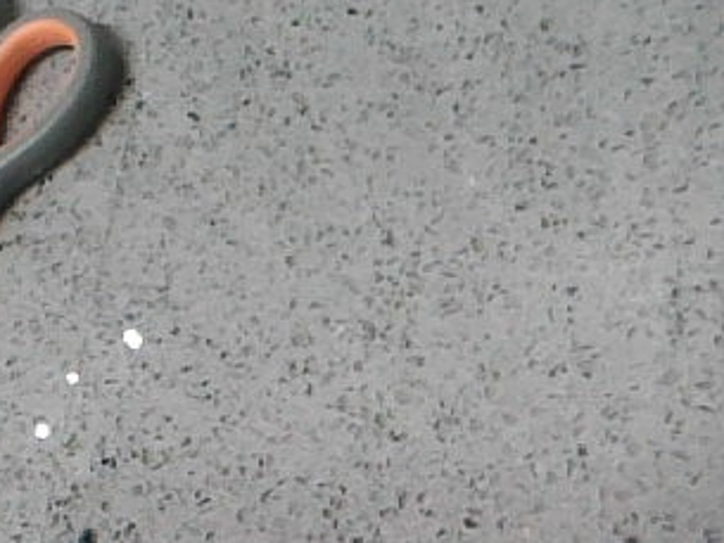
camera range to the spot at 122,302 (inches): 11.5
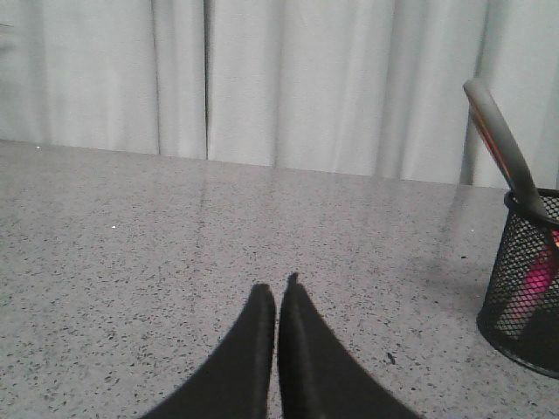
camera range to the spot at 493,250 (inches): 17.3
